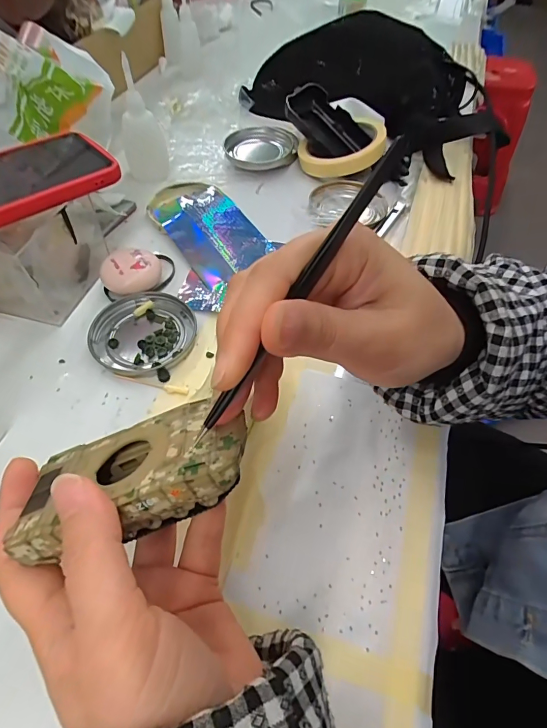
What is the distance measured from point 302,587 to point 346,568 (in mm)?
27

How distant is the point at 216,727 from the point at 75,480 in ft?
0.278

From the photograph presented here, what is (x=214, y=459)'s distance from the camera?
14.6 centimetres

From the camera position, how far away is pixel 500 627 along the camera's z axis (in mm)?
270

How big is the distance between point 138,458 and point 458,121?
52.0cm

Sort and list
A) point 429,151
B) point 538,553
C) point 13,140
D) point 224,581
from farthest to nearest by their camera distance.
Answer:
1. point 429,151
2. point 13,140
3. point 538,553
4. point 224,581

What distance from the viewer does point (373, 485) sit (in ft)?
0.807

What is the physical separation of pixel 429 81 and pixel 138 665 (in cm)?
64.3

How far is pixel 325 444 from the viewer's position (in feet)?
0.851

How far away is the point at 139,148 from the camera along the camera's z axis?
0.418 meters

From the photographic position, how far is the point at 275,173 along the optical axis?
45.2 cm

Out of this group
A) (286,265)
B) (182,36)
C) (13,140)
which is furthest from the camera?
(182,36)

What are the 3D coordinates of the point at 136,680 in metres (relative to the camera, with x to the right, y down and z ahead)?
(-0.038, 0.088, 0.110)

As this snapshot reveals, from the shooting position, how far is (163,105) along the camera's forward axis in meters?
0.550

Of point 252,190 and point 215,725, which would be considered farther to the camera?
point 252,190

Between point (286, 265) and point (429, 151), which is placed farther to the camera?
point (429, 151)

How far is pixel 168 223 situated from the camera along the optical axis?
1.235ft

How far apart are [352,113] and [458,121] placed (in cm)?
13.0

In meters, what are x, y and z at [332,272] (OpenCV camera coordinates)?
(0.022, -0.035, 0.150)

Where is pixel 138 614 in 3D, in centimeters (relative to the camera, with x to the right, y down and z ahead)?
(-4.1, 7.6, 11.9)

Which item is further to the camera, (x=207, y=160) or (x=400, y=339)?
(x=207, y=160)

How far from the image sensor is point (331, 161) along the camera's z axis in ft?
1.385

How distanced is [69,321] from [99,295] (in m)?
0.032
